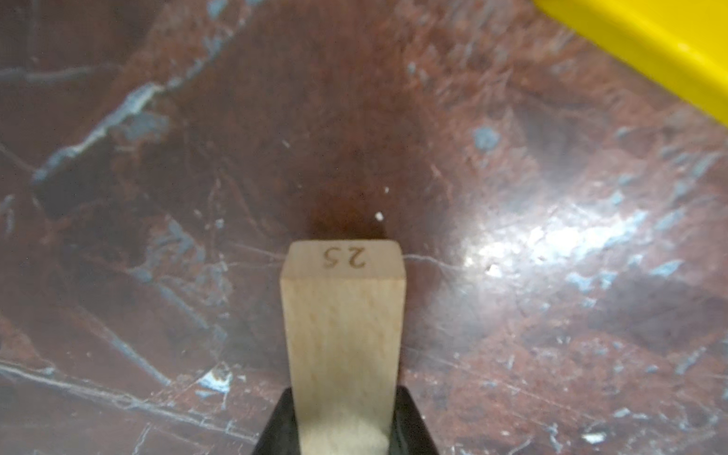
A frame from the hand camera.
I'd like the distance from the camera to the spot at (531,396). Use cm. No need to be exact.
It's about 10 centimeters away.

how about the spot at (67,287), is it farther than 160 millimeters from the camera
nope

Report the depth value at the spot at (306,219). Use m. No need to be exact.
It's about 0.07 meters away.

